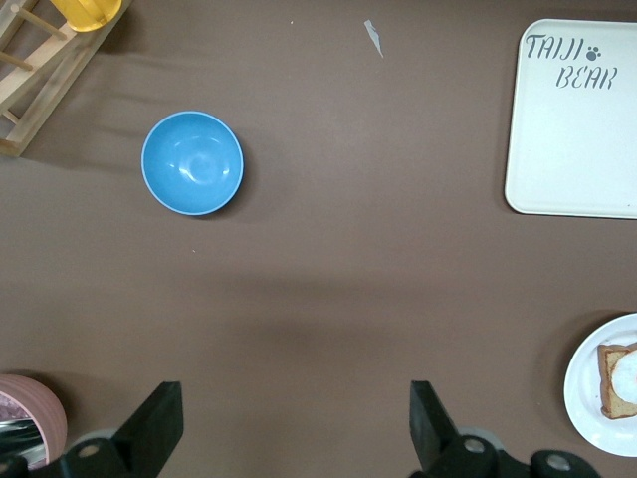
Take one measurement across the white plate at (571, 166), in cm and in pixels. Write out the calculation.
Physical size ≈ 26.5 cm
Opposite edges: (570, 214), (578, 21)
Size in pixels = sqrt((578 - 570)^2 + (214 - 21)^2) = 193 px
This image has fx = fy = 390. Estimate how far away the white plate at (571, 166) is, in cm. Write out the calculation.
Depth = focal length * physical size / size in pixels = 390 * 26.5 / 193 = 53.5 cm
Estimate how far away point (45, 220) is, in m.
0.56
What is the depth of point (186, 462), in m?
0.61
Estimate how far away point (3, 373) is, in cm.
59.2
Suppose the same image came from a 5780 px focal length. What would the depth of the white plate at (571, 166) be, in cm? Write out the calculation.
Depth = focal length * physical size / size in pixels = 5780 * 26.5 / 193 = 793.6 cm
